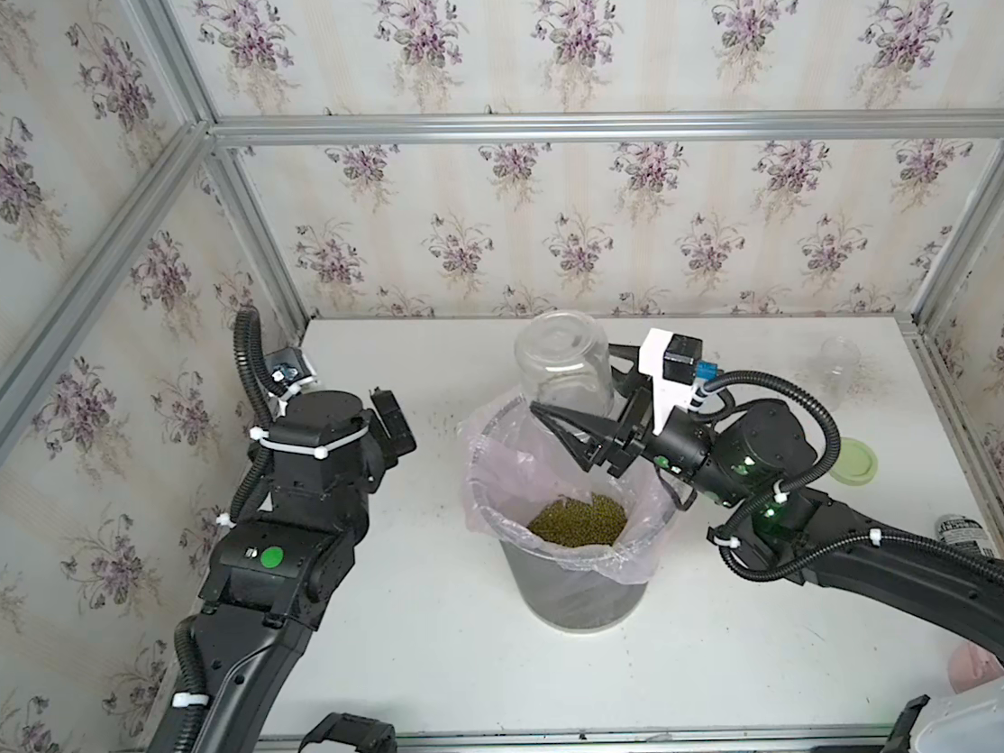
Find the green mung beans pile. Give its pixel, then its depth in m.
(594, 519), 0.925 m
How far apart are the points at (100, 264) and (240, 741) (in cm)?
55.7
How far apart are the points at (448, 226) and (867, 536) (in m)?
0.855
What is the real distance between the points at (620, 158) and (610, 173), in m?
0.030
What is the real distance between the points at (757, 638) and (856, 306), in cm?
70.6
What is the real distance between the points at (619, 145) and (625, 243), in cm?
18.0
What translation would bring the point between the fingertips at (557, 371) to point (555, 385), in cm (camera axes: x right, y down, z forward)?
-0.4, 1.4, 4.0
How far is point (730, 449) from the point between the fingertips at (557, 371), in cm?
17.4
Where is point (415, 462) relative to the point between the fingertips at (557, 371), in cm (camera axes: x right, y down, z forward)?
-14.5, 9.1, 5.0
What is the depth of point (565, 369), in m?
0.552
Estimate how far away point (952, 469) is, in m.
1.037
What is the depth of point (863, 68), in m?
0.944
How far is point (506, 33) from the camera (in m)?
0.900
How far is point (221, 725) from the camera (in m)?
0.411
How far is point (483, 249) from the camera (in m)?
1.162
